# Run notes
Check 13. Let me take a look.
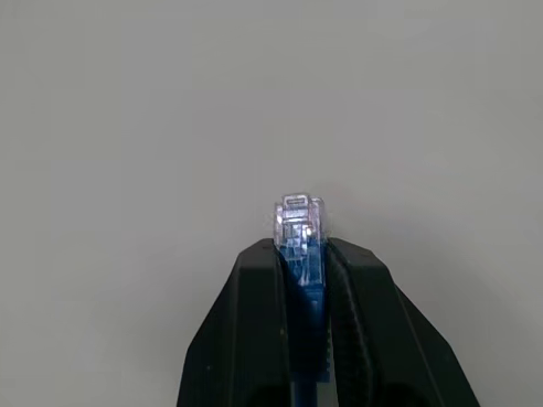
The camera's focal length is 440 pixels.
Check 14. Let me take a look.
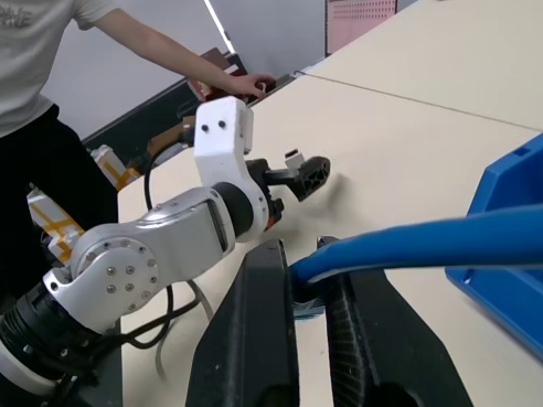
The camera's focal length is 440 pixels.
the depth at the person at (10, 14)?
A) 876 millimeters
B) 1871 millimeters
A
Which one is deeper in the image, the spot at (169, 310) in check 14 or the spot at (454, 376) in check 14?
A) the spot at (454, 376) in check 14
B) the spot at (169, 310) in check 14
B
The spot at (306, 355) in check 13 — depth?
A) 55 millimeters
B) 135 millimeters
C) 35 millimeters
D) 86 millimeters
D
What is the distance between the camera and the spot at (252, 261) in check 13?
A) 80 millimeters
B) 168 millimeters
A
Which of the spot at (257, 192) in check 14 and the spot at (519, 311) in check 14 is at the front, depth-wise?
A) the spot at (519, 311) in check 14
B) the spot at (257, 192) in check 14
A
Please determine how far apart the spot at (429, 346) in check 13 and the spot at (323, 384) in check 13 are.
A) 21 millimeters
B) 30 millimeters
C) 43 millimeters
C
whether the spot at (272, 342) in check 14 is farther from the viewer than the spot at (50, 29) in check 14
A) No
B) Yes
A
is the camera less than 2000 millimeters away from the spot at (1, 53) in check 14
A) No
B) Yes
B
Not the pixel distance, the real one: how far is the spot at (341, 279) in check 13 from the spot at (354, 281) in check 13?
4 millimeters
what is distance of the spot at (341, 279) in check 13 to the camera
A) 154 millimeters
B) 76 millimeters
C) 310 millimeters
B
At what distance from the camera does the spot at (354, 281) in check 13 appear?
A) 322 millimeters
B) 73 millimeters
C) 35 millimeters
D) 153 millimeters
B
